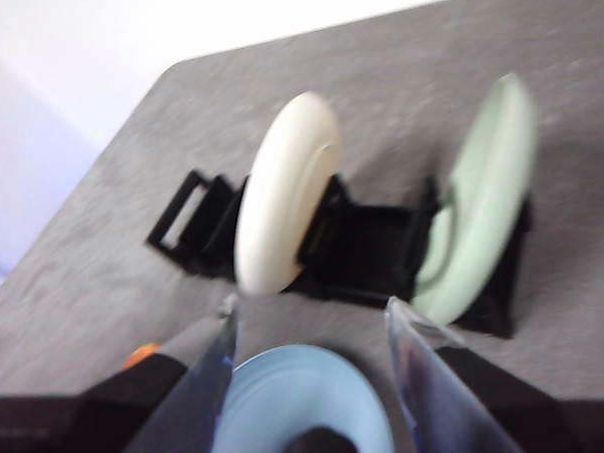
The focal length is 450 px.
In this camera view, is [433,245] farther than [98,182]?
No

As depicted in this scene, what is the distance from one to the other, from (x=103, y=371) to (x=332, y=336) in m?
0.304

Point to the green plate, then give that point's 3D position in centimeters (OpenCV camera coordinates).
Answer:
(482, 194), at (9.7, -1.7, 24.0)

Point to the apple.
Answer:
[138, 356]

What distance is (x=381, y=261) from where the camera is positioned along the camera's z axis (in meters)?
0.454

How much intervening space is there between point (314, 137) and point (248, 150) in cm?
34.1

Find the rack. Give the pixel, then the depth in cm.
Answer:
(357, 247), 47.9 cm

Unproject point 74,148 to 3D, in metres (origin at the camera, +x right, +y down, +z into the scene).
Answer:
(-0.703, -0.241, 1.425)

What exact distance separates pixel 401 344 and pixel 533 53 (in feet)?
1.743

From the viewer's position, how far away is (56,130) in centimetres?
138.1

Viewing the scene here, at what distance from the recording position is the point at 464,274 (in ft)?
0.830

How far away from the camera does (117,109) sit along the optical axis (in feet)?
4.259

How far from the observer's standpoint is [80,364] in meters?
0.588

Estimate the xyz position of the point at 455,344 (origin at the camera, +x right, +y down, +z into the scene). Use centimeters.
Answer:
(3.5, 2.7, 10.2)

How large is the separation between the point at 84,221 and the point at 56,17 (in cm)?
57.9

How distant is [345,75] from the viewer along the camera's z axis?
2.257 feet

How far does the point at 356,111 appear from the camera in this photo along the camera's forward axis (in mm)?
624

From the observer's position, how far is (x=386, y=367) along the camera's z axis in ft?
1.291

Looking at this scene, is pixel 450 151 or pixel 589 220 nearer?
pixel 589 220

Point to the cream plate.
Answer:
(286, 205)

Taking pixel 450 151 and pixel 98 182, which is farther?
pixel 98 182
